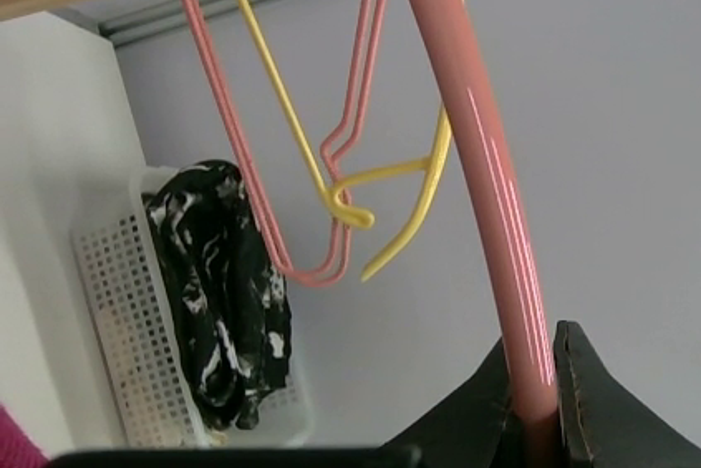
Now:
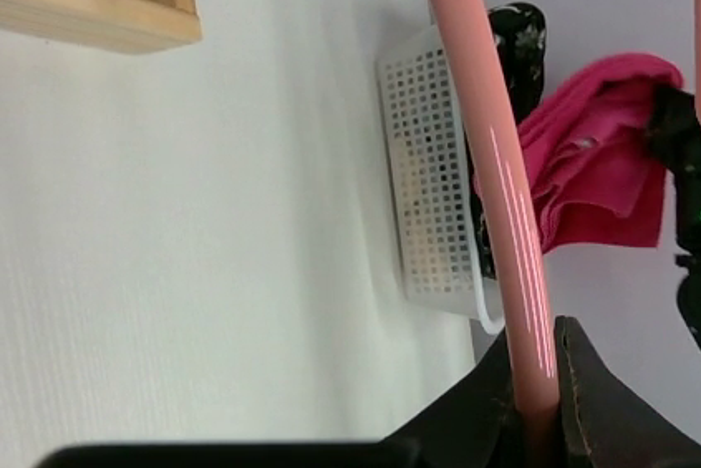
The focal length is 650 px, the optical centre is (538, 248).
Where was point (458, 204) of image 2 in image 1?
[172, 368]
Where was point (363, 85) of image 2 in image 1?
[53, 262]
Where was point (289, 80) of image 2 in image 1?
out of view
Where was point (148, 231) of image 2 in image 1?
out of view
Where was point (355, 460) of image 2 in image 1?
on the gripper
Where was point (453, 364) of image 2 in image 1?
out of view
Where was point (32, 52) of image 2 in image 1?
out of view
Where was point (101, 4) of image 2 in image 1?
out of view
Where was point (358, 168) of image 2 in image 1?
[51, 350]
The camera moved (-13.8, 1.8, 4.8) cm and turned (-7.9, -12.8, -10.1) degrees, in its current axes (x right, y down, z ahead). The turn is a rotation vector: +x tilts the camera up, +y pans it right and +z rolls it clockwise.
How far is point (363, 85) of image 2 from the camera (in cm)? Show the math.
In image 1: (53, 262)
Lens distortion: too large to triangulate
Depth by eye ≈ 67.5 cm
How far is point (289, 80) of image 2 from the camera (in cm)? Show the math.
In image 1: out of view, so can't triangulate
Depth by eye ≈ 55.5 cm
